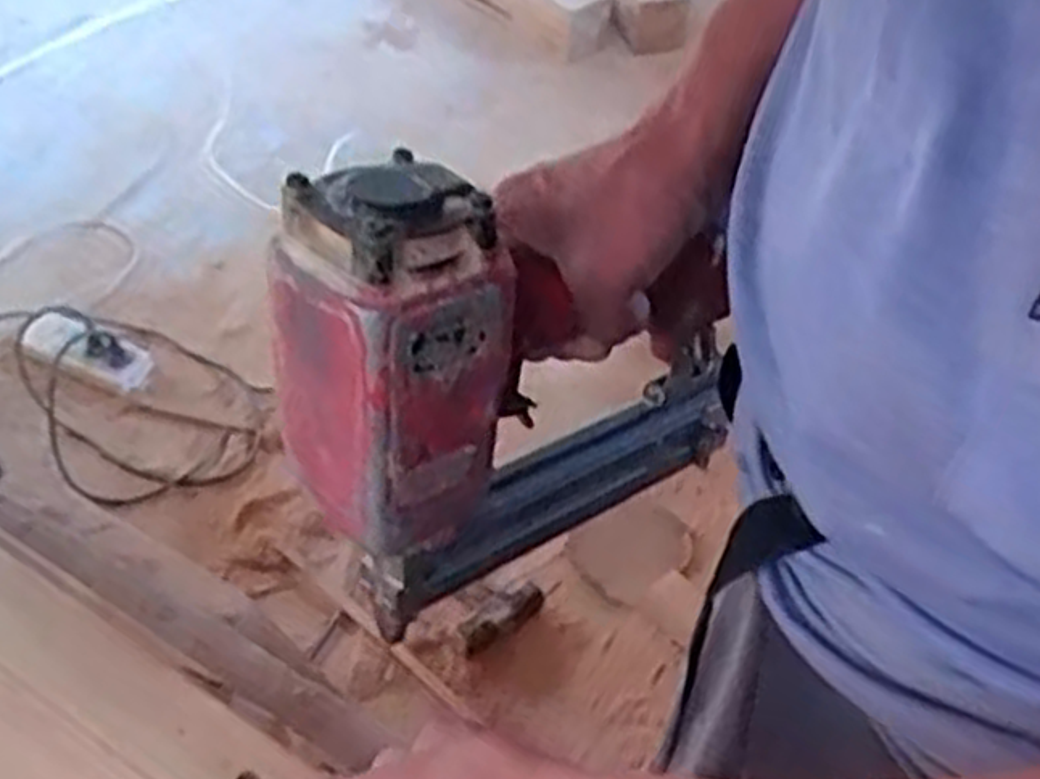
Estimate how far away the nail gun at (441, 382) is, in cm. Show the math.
Edge pixels: (290, 173), (514, 562)
Actual size ≈ 21.1 cm
Size in the image = sqrt((514 - 290)^2 + (562 - 173)^2) = 449 px
Focal length ≈ 1160 px
Distance = focal length * actual size / size in the image = 1160 * 21.1 / 449 = 54.5 cm
